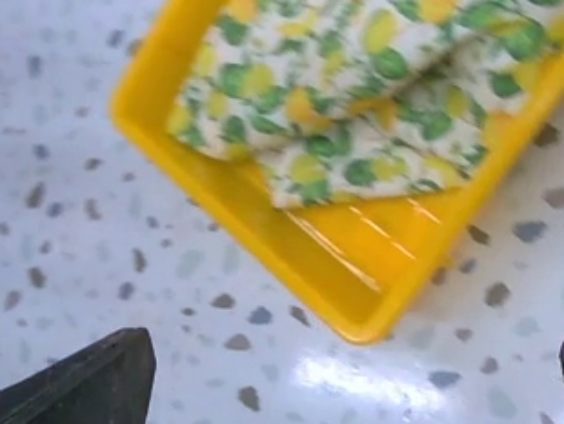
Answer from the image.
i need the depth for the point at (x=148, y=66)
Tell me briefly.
About 48.2 cm from the camera.
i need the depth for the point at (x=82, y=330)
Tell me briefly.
About 57.5 cm from the camera.
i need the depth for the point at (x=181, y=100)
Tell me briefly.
About 49.2 cm from the camera.
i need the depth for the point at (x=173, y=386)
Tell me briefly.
About 52.5 cm from the camera.
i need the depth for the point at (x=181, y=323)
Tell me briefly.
About 52.6 cm from the camera.
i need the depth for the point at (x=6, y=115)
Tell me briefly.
About 63.9 cm from the camera.
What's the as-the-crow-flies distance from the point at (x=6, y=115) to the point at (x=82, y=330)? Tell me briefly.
About 20.1 cm.
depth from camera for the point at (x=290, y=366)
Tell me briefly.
Maybe 47.6 cm.
